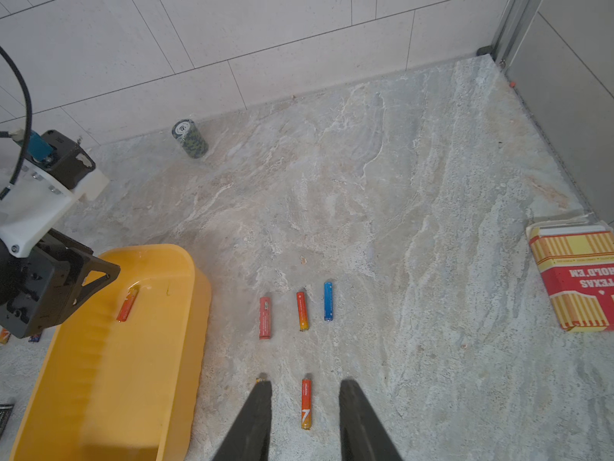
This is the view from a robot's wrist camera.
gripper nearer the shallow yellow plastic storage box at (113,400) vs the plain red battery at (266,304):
plain red battery
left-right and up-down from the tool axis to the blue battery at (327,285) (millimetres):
right by 26 and down by 99
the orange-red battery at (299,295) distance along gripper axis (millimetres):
201
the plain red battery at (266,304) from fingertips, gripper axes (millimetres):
left by 50, down by 121 and forward by 196
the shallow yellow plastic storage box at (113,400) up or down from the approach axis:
down
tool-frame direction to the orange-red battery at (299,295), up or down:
down
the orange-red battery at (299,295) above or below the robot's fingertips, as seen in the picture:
above
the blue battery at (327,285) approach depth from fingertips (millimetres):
204
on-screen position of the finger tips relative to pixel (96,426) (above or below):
above
